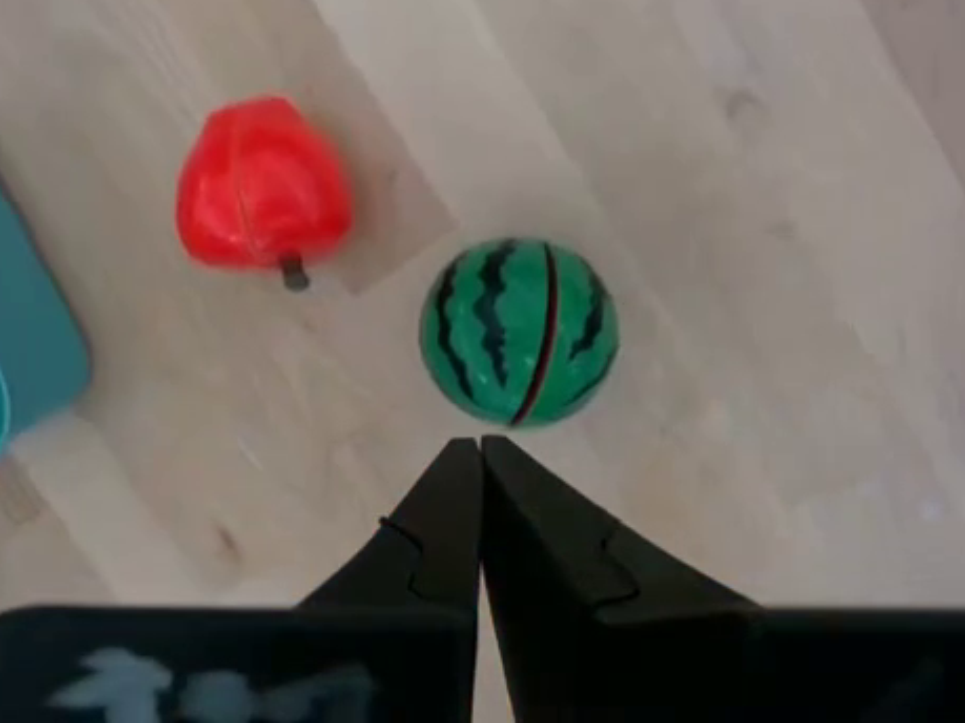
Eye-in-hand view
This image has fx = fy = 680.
* **true distance the dark green striped ball at x=520, y=337 to the red fruit at x=263, y=194:** 8.9 cm
* **the dark green striped ball at x=520, y=337 est. width:** 5.8 cm
* **the dark green striped ball at x=520, y=337 depth from viewpoint:** 19.2 cm
* **true width of the red fruit at x=263, y=194:** 5.5 cm
